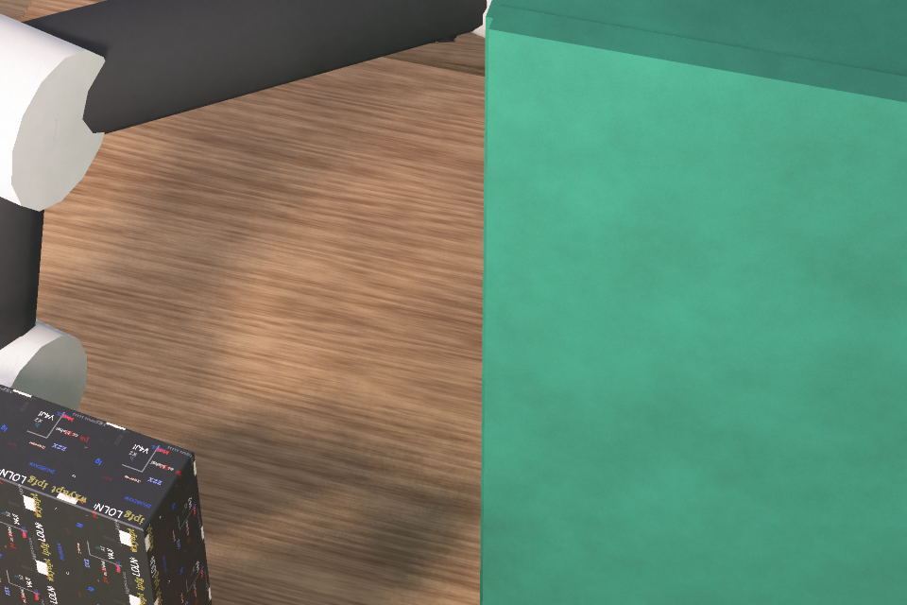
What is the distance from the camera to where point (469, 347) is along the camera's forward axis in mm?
1881

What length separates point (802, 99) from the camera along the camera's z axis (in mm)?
1168

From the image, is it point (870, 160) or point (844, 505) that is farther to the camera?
point (844, 505)

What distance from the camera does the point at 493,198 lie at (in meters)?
1.26

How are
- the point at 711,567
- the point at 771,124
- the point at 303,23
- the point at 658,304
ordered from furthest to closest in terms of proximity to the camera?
the point at 303,23, the point at 711,567, the point at 658,304, the point at 771,124

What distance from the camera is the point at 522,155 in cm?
123.7

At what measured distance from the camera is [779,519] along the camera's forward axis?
1385mm

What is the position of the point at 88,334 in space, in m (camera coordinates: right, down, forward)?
(-0.256, 0.022, 1.889)

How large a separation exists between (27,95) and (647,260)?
38.2 centimetres

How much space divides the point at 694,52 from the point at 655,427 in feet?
0.82

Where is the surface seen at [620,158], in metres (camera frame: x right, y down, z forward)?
(0.076, -0.065, 1.223)

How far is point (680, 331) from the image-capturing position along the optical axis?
129.8 centimetres

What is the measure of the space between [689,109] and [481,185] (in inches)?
31.52

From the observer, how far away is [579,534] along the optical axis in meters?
1.44

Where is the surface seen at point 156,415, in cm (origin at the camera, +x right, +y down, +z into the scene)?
(-20.3, 7.7, 184.0)

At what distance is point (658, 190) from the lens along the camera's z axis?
1232 millimetres

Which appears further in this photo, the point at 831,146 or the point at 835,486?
the point at 835,486

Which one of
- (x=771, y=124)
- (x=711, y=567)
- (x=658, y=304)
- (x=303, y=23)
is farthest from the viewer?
(x=303, y=23)

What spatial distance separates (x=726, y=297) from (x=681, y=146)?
0.321 ft

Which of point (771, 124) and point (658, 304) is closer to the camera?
point (771, 124)

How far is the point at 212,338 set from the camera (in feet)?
6.19

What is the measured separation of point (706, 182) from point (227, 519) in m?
0.65

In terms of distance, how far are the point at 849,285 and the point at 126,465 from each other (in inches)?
16.11
